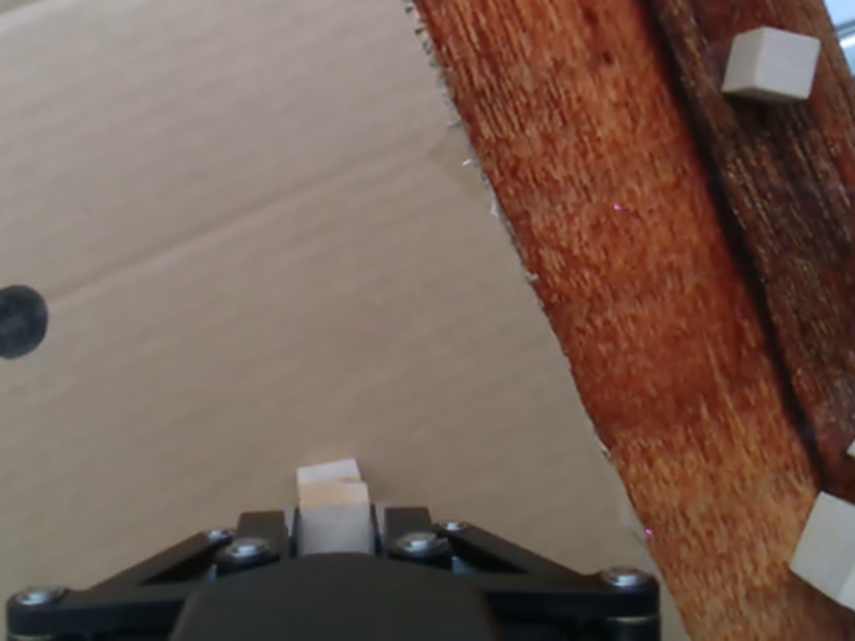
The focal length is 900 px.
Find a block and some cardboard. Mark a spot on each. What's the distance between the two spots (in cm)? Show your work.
Block: pixel (770, 72), depth ≈ 29.0 cm
Cardboard: pixel (112, 114), depth ≈ 28.3 cm
Difference in the image plane ≈ 21.0 cm
Depth difference = 29.0 − 28.3 = 0.7 cm
Straight-line distance = √(difference in the image plane² + depth difference²) = √(21.0² + 0.7²) = 21.0 cm
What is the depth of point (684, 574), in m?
0.316
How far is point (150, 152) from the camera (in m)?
0.285
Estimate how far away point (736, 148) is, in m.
0.311
